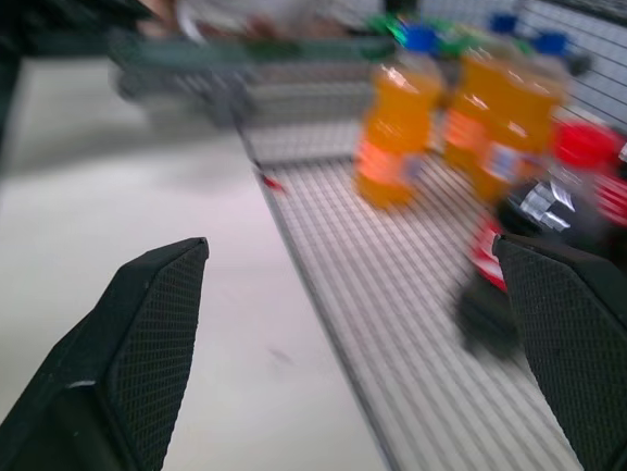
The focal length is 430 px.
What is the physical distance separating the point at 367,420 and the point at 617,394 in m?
0.210

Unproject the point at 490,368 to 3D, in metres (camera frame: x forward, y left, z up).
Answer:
(0.291, -0.121, -0.090)

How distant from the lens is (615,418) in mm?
64

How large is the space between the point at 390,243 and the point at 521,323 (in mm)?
292

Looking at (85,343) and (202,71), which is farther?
(202,71)

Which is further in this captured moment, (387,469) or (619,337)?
(387,469)

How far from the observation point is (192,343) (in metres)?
0.091

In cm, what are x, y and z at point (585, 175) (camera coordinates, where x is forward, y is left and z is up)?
(23.2, -14.9, 3.3)

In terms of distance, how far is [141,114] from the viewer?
0.514 metres

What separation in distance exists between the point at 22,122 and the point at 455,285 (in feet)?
1.630

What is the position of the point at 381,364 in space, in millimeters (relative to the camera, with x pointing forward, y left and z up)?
(285, -46, -86)

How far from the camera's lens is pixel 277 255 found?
1.169 feet

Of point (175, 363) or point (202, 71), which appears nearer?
point (175, 363)

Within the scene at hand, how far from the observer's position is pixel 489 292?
26.4cm

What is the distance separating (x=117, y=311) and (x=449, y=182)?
44.3cm

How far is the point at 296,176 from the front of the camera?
1.472 feet

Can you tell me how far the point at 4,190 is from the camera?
1.257 ft

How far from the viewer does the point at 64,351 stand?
0.195 ft

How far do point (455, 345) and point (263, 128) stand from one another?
1.124 feet

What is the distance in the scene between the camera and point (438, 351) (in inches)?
11.69

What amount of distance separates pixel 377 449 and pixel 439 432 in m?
0.040

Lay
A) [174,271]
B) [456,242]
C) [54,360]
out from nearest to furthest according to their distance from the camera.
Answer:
[54,360], [174,271], [456,242]

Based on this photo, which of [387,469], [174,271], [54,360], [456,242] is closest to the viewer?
[54,360]
